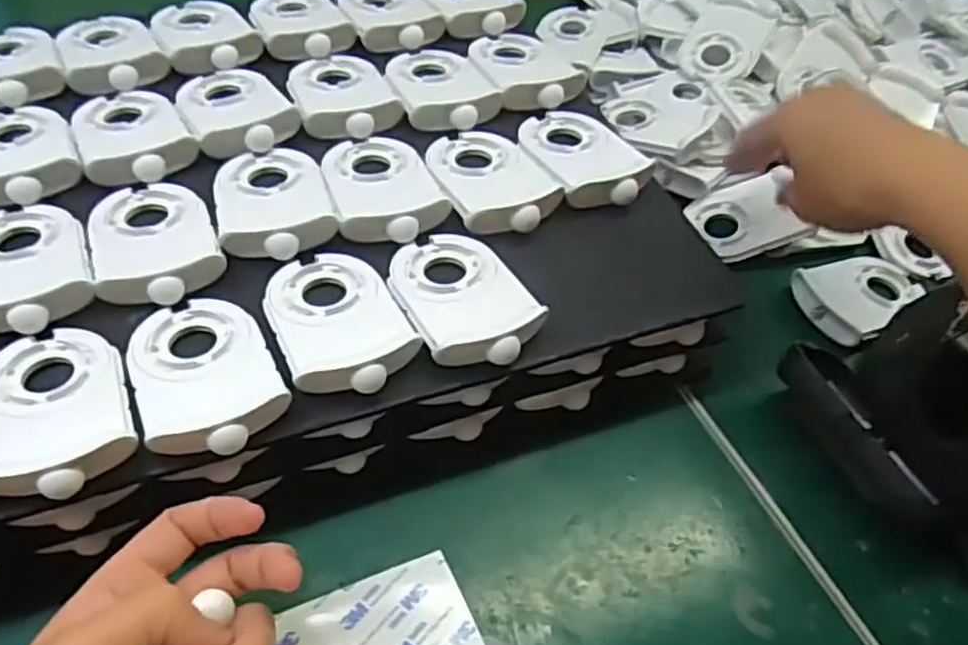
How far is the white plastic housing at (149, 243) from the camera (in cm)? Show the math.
Edge pixels: (90, 259), (226, 260)
Real size ≈ 6.7 cm
Apparent size = sqrt((226 - 90)^2 + (260 - 259)^2) = 136 px
Focal length ≈ 760 px
Distance = focal length * real size / apparent size = 760 * 6.7 / 136 = 37.4 cm
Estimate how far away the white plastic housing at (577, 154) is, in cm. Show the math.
Edge pixels: (526, 119), (635, 198)
Real size ≈ 7.8 cm
Apparent size = sqrt((635 - 526)^2 + (198 - 119)^2) = 135 px
Distance = focal length * real size / apparent size = 760 * 7.8 / 135 = 43.9 cm
